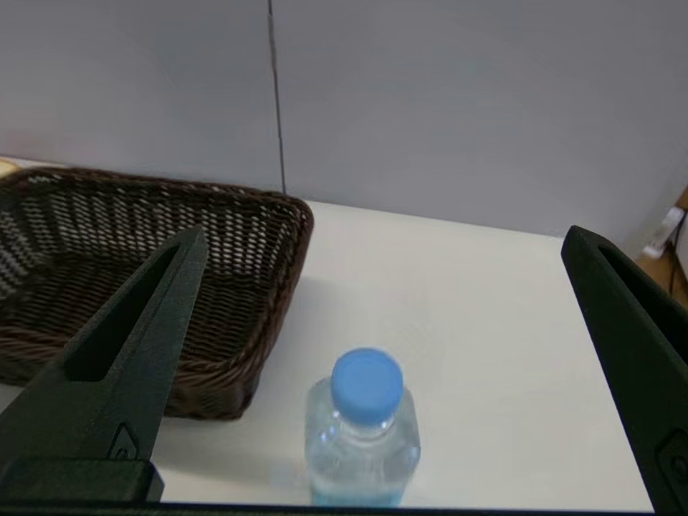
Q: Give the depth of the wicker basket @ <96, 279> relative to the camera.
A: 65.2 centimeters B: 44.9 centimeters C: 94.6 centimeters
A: B
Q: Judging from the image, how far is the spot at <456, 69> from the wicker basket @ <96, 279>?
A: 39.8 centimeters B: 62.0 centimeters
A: A
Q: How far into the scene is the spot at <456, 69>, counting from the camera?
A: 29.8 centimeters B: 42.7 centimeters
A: B
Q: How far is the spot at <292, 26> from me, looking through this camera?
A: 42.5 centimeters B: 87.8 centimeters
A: A
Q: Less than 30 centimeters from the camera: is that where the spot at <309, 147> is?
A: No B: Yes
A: A
